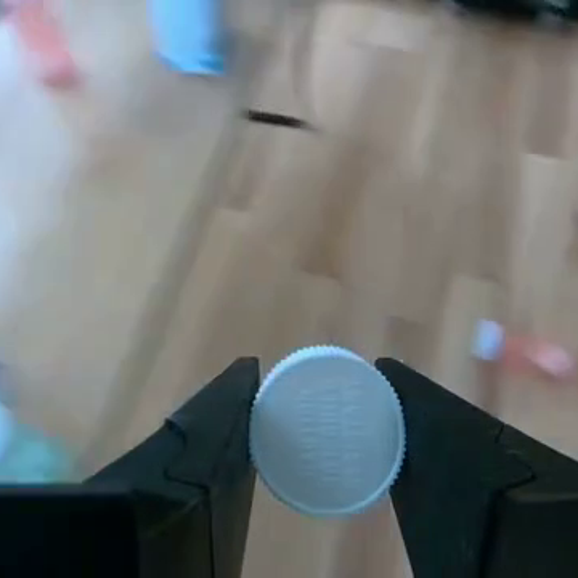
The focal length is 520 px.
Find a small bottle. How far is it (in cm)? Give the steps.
Location: (525, 354)
Opposite edges: (474, 335), (571, 372)
Apparent span = √((571 − 474)² + (372 − 335)²) = 104 px
Actual span ≈ 7.1 cm
Depth = focal length × actual span ÷ apparent span = 520 × 7.1 ÷ 104 = 35.5 cm
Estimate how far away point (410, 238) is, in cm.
42.8
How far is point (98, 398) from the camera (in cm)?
22.3
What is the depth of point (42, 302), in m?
0.247
